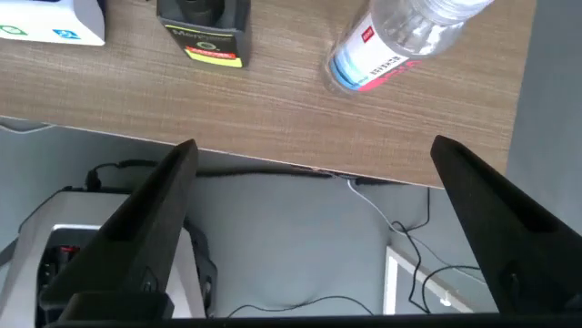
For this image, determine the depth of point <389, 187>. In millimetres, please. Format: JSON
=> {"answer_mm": 1141}
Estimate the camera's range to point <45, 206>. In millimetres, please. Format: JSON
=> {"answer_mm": 752}
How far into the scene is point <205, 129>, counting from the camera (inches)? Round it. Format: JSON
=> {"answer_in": 12}
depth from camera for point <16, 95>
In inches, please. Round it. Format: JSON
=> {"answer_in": 11}
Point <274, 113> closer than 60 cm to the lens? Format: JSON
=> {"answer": true}
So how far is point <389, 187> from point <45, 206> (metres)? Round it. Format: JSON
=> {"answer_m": 1.08}
